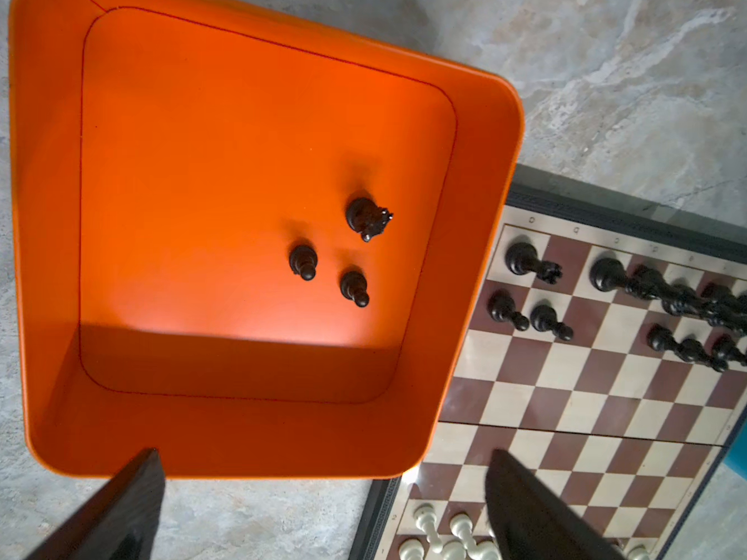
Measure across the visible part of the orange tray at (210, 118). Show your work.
Real span ≈ 18.5 cm
Edge pixels: (12, 200), (467, 322)
Span in pixels = √((467 − 12)² + (322 − 200)²) = 471 px
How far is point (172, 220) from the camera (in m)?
0.190
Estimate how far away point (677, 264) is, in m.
0.241
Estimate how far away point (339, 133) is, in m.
0.193
